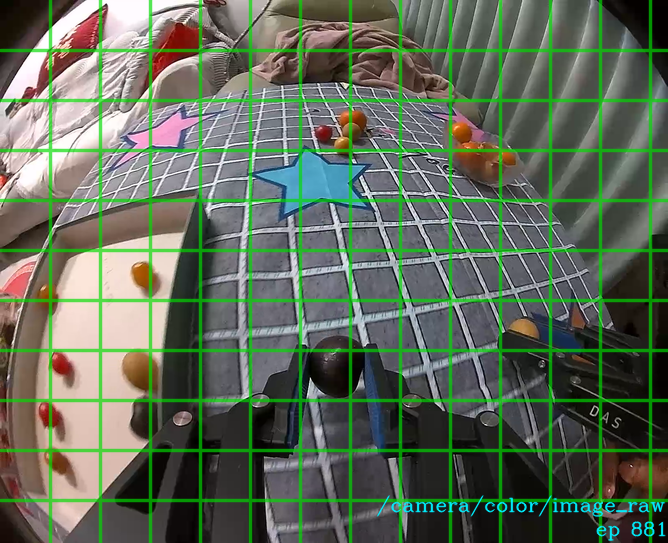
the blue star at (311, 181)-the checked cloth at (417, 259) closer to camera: The checked cloth
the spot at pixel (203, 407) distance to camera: 13.0 centimeters
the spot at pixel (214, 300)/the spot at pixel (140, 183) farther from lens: The spot at pixel (140, 183)
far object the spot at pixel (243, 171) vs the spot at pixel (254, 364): The spot at pixel (243, 171)
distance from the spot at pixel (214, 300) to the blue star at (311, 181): 15.4 centimeters
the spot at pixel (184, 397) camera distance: 12.7 centimeters
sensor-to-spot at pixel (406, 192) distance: 25.4 centimeters
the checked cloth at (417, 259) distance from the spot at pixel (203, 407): 19.4 centimeters
